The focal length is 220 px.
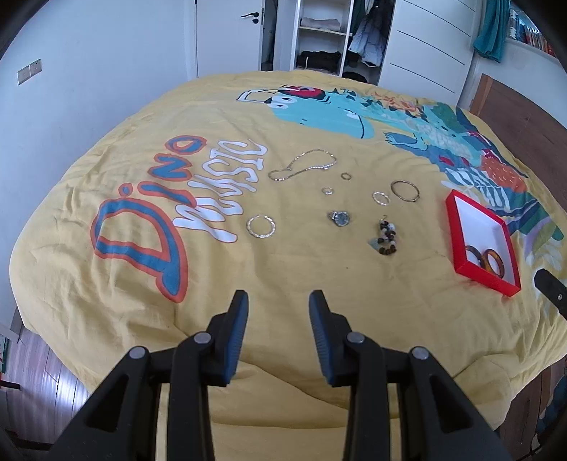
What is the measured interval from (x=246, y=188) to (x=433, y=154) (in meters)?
0.60

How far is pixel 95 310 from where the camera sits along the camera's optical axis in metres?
0.20

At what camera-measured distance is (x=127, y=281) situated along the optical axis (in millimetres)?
223

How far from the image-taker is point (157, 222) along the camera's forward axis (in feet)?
0.97

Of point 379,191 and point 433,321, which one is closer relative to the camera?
point 433,321

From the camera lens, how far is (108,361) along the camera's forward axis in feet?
0.52

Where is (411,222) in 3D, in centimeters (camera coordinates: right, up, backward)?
(23.7, 1.7, -36.0)

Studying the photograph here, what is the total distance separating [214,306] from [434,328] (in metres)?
0.29

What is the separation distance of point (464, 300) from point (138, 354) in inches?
16.07

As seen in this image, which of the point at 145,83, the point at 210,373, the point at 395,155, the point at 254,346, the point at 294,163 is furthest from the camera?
the point at 145,83

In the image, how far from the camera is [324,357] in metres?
0.07

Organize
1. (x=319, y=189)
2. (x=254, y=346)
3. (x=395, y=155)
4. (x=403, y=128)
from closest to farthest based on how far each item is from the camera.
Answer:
(x=254, y=346)
(x=319, y=189)
(x=395, y=155)
(x=403, y=128)

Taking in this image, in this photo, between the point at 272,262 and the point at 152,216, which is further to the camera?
the point at 152,216

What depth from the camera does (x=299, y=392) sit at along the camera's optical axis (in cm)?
17.9

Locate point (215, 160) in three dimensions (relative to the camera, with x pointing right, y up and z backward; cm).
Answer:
(-13.4, 14.0, -41.1)

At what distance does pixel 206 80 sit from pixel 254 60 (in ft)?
2.89

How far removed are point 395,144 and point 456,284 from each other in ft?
1.43

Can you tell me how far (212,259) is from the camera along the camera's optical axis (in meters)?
0.27

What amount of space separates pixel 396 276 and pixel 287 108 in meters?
0.59

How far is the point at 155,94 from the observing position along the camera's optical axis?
55.95 inches

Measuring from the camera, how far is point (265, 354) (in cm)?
20.6

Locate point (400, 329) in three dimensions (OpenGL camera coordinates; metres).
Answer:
(0.150, -0.123, -0.233)

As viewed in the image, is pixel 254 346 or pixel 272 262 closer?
pixel 254 346
